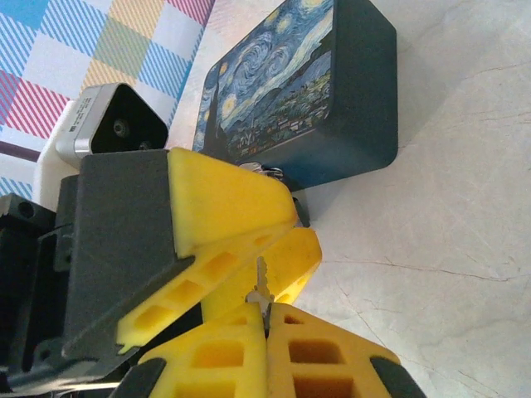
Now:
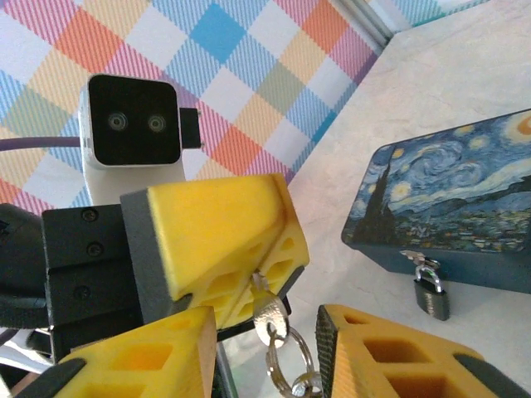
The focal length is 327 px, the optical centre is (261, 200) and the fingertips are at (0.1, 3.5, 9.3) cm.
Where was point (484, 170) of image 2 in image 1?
[290, 49]
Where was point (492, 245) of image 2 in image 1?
[304, 122]
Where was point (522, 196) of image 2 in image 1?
[322, 60]
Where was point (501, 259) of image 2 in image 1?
[318, 136]
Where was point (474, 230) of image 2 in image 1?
[289, 115]
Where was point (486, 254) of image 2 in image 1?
[302, 134]
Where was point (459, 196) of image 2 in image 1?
[274, 86]
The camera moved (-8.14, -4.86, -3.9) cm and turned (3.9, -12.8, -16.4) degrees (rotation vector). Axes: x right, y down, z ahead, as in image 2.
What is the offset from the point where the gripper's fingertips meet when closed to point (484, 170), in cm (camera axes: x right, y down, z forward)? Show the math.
Match in image 1: (290, 49)
Lens distortion: small
Corrected for the turn = (290, 49) rotated by (-3.9, 12.8, 16.4) degrees = (404, 92)
Disparity in x = 404 - 484 = -80 px
Pixels from centre = 404 - 261 = 143 px
Depth = (focal length * move right - pixels from centre * move ahead) / disparity = (327 * (-8.14) - 143 * (-3.9)) / (-80) = (-2661.78 - (-557.7)) / (-80) = -2104.08 / (-80) = 26.3 cm
Right of the camera = (x - centre x) * depth / focal length = (484 - 261) * 26.3 / 327 = 17.9 cm
Down from the camera = (y - centre y) * depth / focal length = (170 - 200) * 26.3 / 327 = -2.4 cm
From the fingertips = (right, down, depth) - fingertips = (17.9, -2.4, 26.3) - (0.1, 3.5, 9.3) = (17.8, -5.9, 17.0) cm
Between the fingers? no
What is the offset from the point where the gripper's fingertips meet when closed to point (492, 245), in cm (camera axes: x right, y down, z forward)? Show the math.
Match in image 1: (304, 122)
Lens distortion: small
Corrected for the turn = (304, 122) rotated by (-3.9, 12.8, 16.4) degrees = (399, 168)
Disparity in x = 399 - 492 = -93 px
Pixels from centre = 399 - 261 = 138 px
Depth = (focal length * move right - pixels from centre * move ahead) / disparity = (327 * (-8.14) - 138 * (-3.9)) / (-93) = (-2661.78 - (-538.2)) / (-93) = -2123.58 / (-93) = 22.8 cm
Right of the camera: about 16.3 cm
Down from the camera: about 3.2 cm
From the fingertips = (right, down, depth) - fingertips = (16.3, 3.2, 22.8) - (0.1, 3.5, 9.3) = (16.2, -0.3, 13.5) cm
Between the fingers? no
